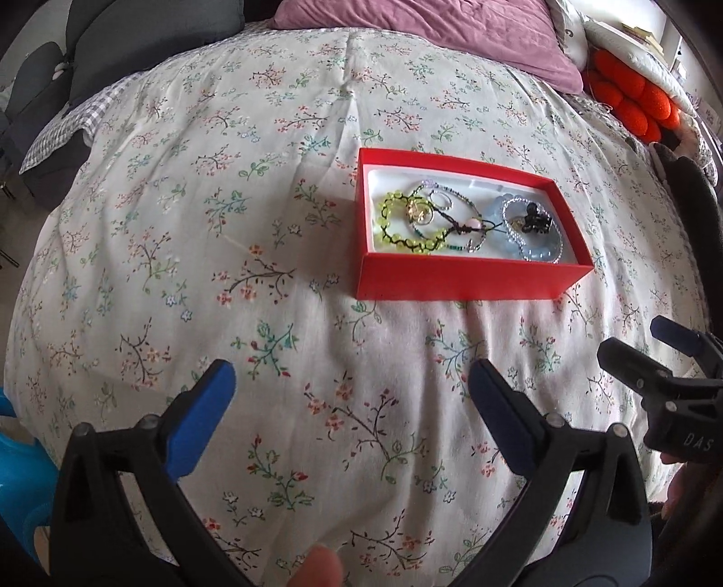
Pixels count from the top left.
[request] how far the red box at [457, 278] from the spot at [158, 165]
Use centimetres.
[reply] Roughly 34.2 centimeters.
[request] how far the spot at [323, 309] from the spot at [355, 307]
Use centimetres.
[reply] Roughly 2.2 centimeters.
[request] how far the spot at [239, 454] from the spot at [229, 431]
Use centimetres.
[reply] Roughly 1.5 centimeters.
